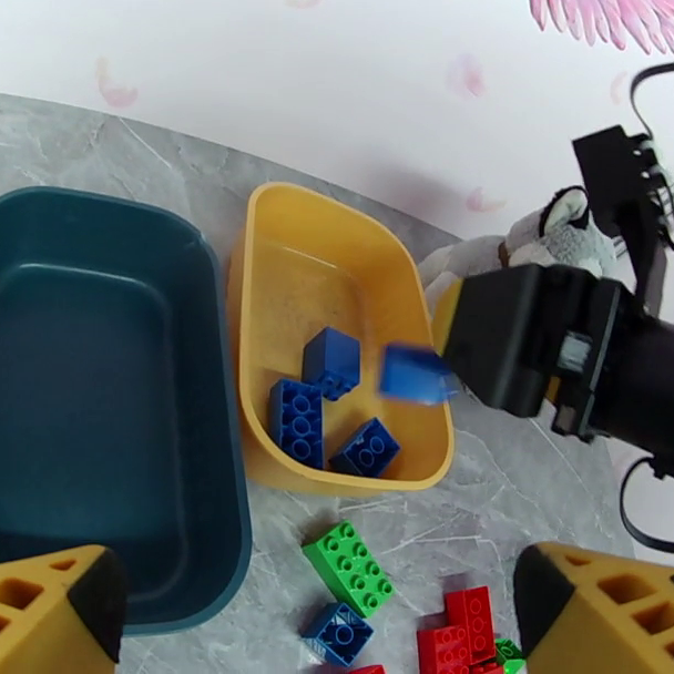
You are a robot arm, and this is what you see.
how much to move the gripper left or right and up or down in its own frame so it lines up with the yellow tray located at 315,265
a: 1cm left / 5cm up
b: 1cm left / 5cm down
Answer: b: 1cm left / 5cm down
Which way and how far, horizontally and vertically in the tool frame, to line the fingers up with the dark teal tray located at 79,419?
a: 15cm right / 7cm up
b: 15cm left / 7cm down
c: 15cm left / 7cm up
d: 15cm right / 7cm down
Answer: b: 15cm left / 7cm down
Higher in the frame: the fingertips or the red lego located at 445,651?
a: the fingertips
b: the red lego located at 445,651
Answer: a: the fingertips
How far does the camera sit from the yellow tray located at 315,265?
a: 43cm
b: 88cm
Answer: a: 43cm
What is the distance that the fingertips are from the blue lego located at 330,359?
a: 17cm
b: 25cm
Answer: b: 25cm
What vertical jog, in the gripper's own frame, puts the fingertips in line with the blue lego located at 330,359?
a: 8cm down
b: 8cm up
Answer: a: 8cm down
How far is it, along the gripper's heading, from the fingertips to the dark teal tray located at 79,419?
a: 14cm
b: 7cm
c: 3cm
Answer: a: 14cm
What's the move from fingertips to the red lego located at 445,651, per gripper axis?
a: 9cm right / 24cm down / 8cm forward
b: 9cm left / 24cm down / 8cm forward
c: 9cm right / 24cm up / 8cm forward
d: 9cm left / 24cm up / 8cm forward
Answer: a: 9cm right / 24cm down / 8cm forward
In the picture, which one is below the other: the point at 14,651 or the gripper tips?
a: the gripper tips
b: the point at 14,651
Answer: b: the point at 14,651
